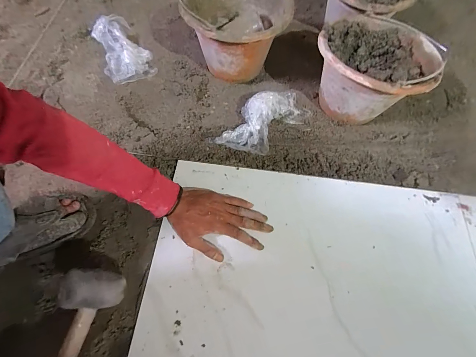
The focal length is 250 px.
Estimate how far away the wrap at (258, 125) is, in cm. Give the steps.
Opposite edges: (231, 148), (298, 92)
Real size ≈ 21.2 cm
Size in the image = √((298 - 231)² + (148 - 92)²) = 87 px
Distance = focal length · real size / size in the image = 250 · 21.2 / 87 = 60.9 cm
